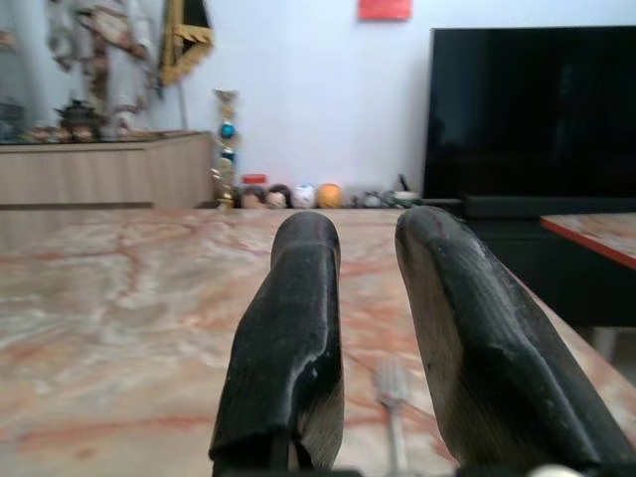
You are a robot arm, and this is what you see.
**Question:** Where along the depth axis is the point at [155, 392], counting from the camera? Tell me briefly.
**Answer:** The point at [155, 392] lies at roughly 352 millimeters from the camera.

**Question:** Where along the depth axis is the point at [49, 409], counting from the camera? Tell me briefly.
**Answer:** The point at [49, 409] lies at roughly 333 millimeters from the camera.

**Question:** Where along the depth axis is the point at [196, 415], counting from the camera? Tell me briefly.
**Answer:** The point at [196, 415] lies at roughly 324 millimeters from the camera.

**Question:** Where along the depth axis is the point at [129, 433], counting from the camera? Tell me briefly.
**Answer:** The point at [129, 433] lies at roughly 307 millimeters from the camera.

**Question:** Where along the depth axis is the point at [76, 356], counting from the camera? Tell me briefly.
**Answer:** The point at [76, 356] lies at roughly 406 millimeters from the camera.

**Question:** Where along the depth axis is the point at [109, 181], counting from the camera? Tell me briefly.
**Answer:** The point at [109, 181] lies at roughly 1125 millimeters from the camera.

